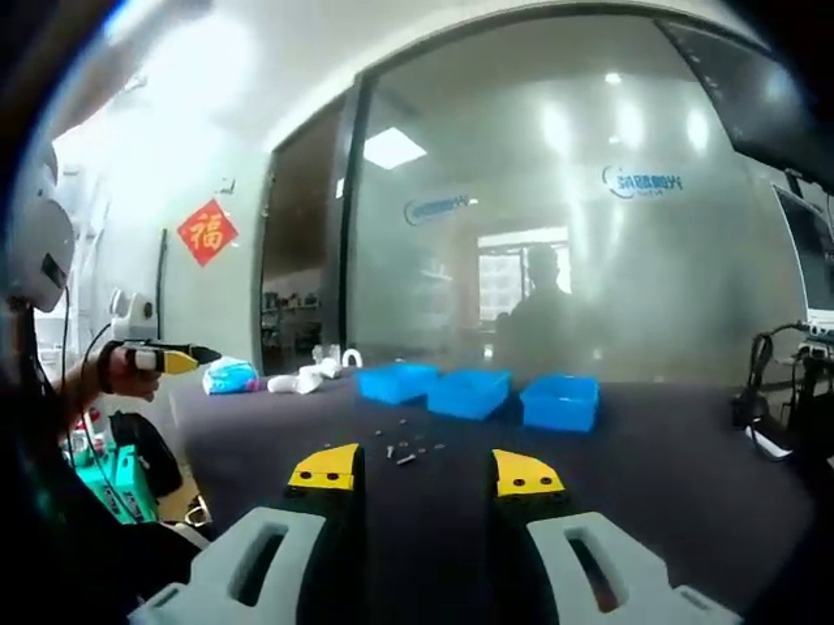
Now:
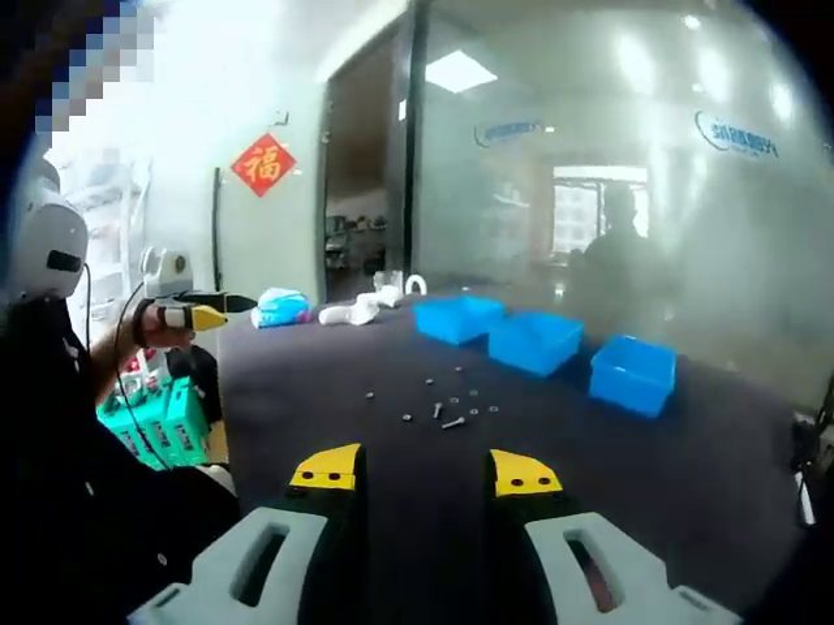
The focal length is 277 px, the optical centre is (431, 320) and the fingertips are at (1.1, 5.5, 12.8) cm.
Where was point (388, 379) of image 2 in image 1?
[341, 433]
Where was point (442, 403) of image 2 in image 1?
[393, 447]
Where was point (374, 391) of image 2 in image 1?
[330, 443]
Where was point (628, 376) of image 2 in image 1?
[555, 402]
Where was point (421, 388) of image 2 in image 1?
[372, 438]
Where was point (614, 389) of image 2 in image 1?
[544, 417]
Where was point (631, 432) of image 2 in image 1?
[566, 446]
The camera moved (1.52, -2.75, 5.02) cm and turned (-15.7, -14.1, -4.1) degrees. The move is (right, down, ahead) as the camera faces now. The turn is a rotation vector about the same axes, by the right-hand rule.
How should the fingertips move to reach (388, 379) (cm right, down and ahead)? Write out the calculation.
Match in image 1: (341, 433)
Lens distortion: too large to triangulate
Estimated depth ≈ 35.8 cm
Right of the camera ≈ -5.7 cm
Down from the camera ≈ 7.8 cm
From the fingertips = (right, down, depth) − fingertips = (-5.7, 7.8, 35.8) − (1.1, 5.5, 12.8) = (-6.8, 2.3, 23.0) cm
Between the fingers? no
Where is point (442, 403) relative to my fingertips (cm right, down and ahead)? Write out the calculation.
Match in image 1: (393, 447)
Lens distortion: too large to triangulate
Estimated depth ≈ 30.8 cm
Right of the camera ≈ 1.2 cm
Down from the camera ≈ 9.6 cm
From the fingertips = (right, down, depth) − fingertips = (1.2, 9.6, 30.8) − (1.1, 5.5, 12.8) = (0.1, 4.1, 18.0) cm
Between the fingers? no
